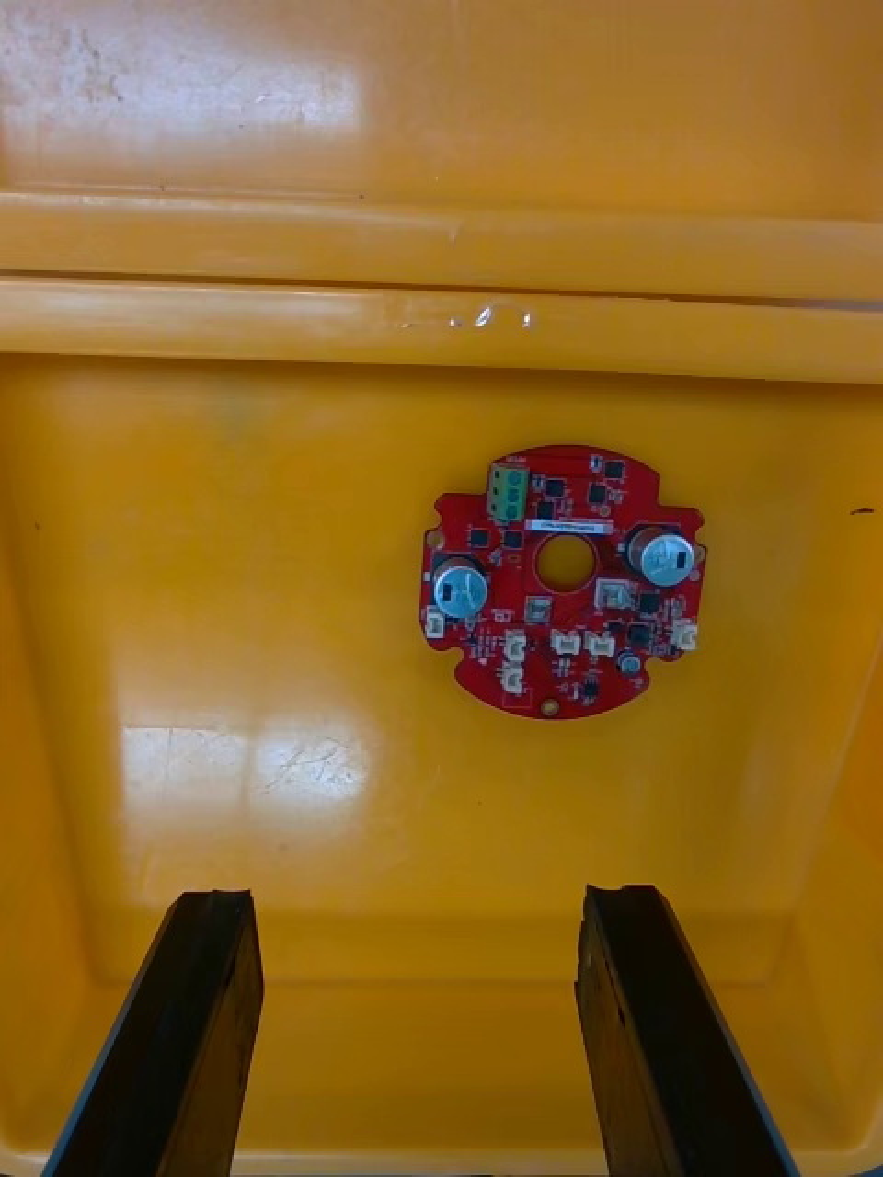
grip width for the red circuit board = 4 inches
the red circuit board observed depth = 9 inches
